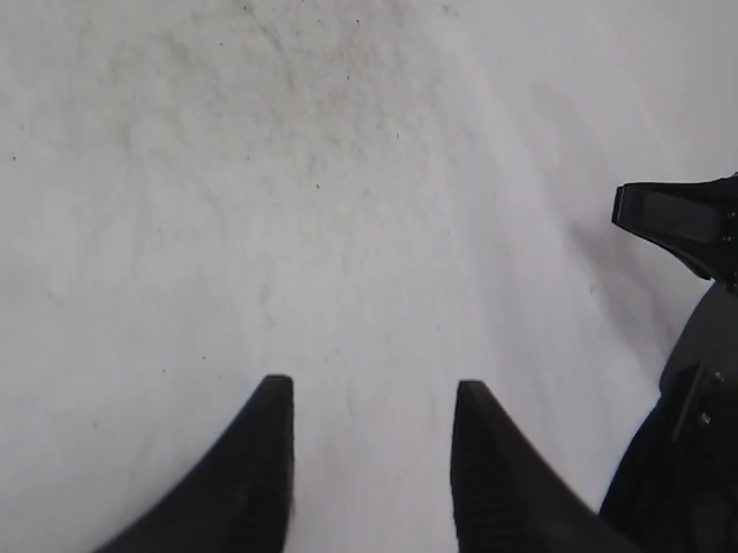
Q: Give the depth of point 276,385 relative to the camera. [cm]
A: 11.1
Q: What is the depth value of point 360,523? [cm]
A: 18.2
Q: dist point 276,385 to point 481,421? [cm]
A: 3.9
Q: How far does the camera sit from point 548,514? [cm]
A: 7.8
